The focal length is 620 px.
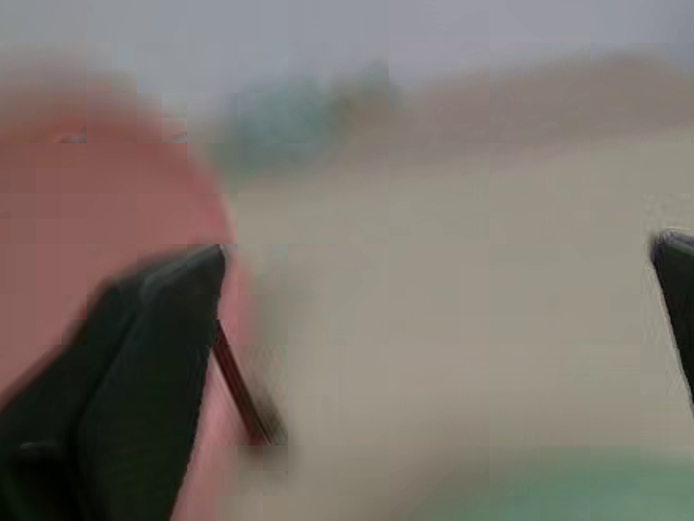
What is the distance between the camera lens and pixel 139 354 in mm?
71

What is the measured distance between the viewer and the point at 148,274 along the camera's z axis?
8.1 cm

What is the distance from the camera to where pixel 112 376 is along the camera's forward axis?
0.216ft

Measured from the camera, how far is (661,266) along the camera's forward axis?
0.322 feet

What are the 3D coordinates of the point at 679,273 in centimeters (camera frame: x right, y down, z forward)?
(5.0, 0.2, 9.2)

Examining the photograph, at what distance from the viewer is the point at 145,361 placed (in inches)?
2.84

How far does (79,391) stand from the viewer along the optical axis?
0.064 meters

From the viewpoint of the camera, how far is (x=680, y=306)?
0.092 m

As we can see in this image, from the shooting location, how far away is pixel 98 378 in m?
0.065

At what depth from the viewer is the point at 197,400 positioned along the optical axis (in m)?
0.091
